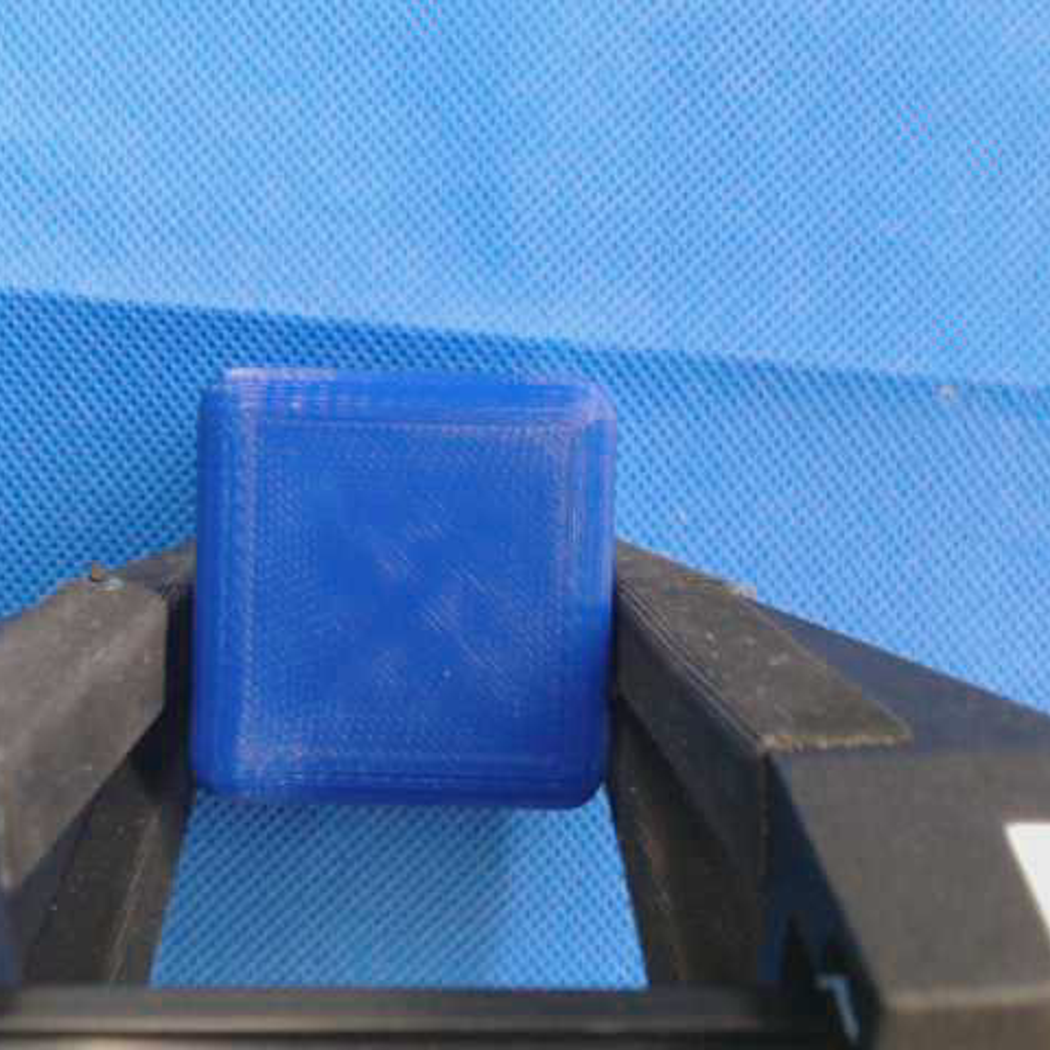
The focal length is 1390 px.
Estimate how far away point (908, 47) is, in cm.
17.0
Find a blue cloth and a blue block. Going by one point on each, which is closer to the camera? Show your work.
Blue cloth: at (808, 228), depth ~ 17.0 cm
Blue block: at (410, 534), depth ~ 13.0 cm
Compare the depths: 13.0 < 17.0
Answer: blue block
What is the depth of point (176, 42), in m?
0.166
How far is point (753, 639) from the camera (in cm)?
11.8
